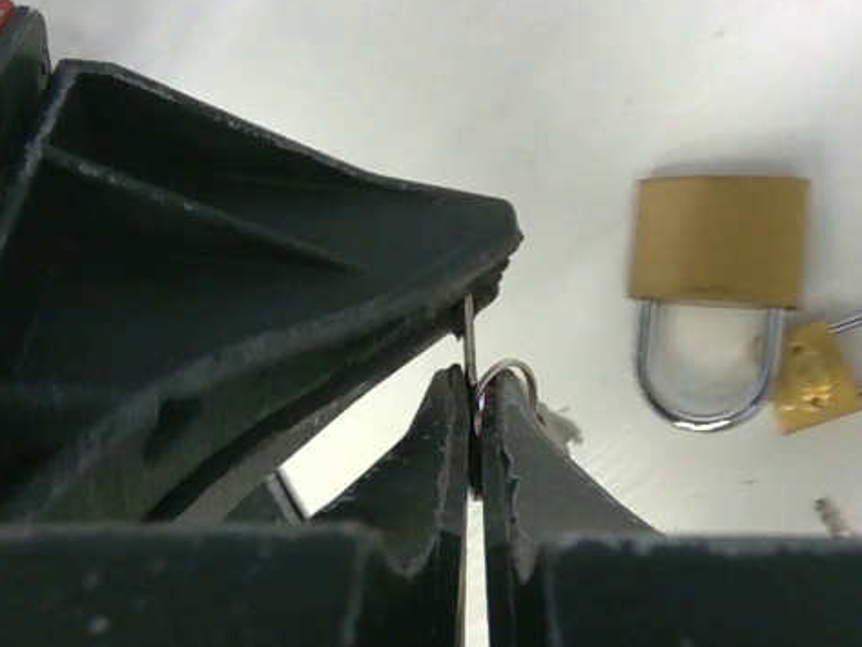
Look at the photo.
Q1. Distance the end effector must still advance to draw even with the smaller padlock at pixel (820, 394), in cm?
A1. Looks like 7.7 centimetres.

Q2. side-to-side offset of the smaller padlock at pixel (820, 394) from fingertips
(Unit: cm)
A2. Looks like 12.8 centimetres right.

